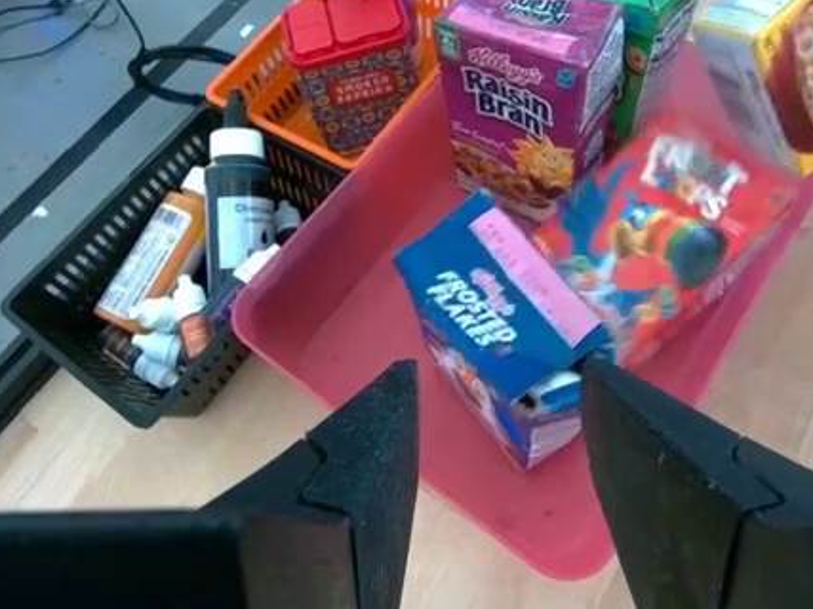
Q1. does the gripper's pointing line pass within 0.7 inches of the packet @ (513,326)
A) Yes
B) No
A1. B)

Q2. How far must I push the gripper forward so the fingertips line up with the orange basket @ (257,75)?
A) 3 inches
B) 11 inches
C) 6 inches
A2. B)

Q3. Relative to the hand, does the black basket @ (50,301) fall on the left or right?
A) right
B) left
A3. B)

Q4. How far forward of the tool tip is the black basket @ (50,301), along the tool axis?
A) 2 inches
B) 5 inches
C) 8 inches
D) 3 inches
A4. C)

Q5. What left-right shift would put the TCP in line with the orange basket @ (257,75)?
A) right 5 inches
B) left 5 inches
A5. B)

Q6. Is the pink tray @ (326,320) left or right of the gripper, and by how much?
A) right 3 inches
B) left 3 inches
A6. B)

